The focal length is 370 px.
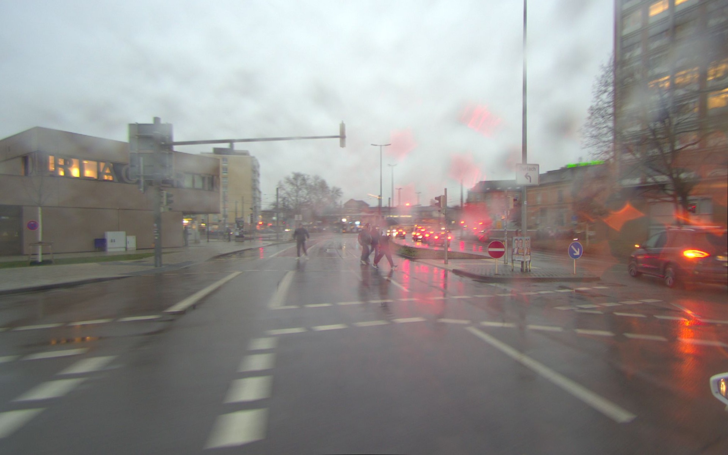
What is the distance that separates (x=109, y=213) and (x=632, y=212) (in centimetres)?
5206

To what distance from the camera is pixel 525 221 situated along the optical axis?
40.8ft

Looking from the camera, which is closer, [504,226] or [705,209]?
[504,226]

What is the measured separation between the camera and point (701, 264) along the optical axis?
1008 centimetres

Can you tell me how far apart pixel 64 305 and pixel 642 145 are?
130ft

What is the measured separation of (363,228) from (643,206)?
40380 millimetres

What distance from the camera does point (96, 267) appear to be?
557 inches

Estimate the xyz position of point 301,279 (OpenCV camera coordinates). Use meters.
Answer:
(-3.36, 2.43, 19.10)

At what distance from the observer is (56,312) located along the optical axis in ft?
77.0

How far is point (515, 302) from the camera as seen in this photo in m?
12.3

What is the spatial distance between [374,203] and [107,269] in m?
59.1

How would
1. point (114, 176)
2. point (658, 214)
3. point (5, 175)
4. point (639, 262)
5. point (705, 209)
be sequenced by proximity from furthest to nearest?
point (658, 214) → point (705, 209) → point (114, 176) → point (5, 175) → point (639, 262)

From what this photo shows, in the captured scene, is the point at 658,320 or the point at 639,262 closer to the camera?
the point at 658,320

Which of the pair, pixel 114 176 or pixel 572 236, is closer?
pixel 572 236

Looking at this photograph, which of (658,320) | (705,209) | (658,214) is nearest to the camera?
(658,320)

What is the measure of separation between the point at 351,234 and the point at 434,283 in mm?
5277

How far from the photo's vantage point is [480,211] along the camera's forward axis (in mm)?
12873

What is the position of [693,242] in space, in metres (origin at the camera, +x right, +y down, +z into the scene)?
(8.97, 0.31, 10.25)

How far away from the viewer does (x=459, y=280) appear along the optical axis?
12947mm

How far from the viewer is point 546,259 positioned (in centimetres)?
1349

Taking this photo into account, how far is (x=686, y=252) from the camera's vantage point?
34.0 feet

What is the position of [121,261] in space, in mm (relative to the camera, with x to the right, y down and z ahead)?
(-10780, 1315, 16370)

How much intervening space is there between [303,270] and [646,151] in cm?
2479
